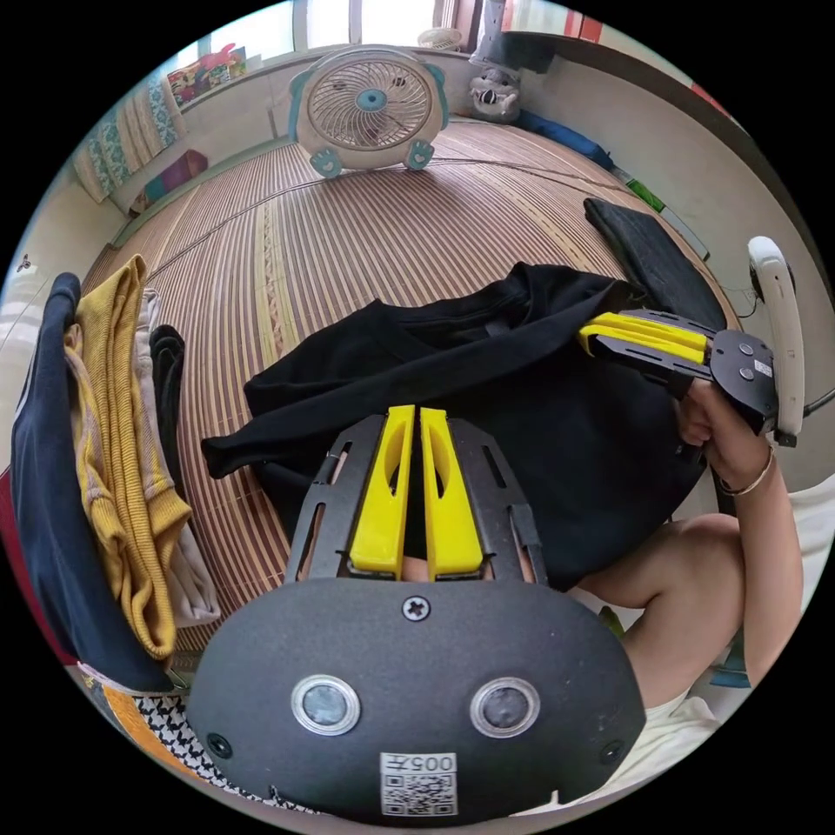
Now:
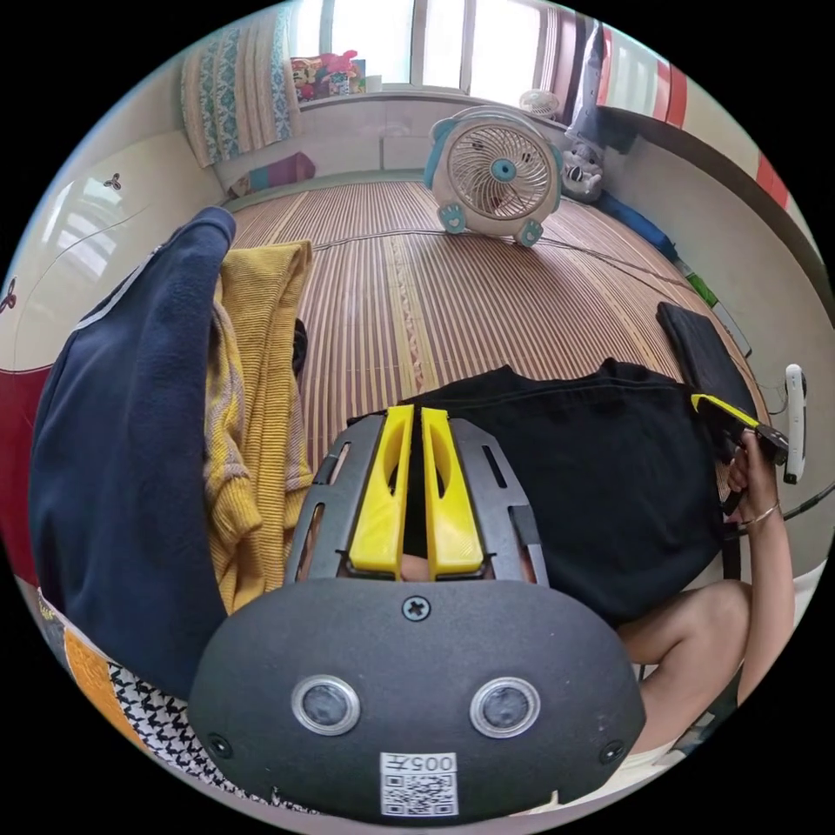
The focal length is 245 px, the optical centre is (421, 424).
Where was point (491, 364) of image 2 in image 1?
[361, 302]
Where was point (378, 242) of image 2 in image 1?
[252, 212]
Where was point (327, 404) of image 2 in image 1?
[200, 399]
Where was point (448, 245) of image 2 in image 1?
[325, 192]
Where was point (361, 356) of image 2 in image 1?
[225, 338]
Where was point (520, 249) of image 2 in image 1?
[411, 174]
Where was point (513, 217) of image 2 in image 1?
[395, 143]
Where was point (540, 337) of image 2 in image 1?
[424, 258]
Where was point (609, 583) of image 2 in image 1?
[550, 534]
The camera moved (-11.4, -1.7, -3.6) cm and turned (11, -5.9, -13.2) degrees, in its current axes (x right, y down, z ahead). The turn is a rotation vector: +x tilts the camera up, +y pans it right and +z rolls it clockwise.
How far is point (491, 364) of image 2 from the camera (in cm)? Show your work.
Match in image 1: (361, 302)
Lens distortion: too large to triangulate
Depth ≈ 33.4 cm
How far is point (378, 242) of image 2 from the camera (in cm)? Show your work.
Match in image 1: (252, 212)
Lens distortion: too large to triangulate
Depth ≈ 47.6 cm
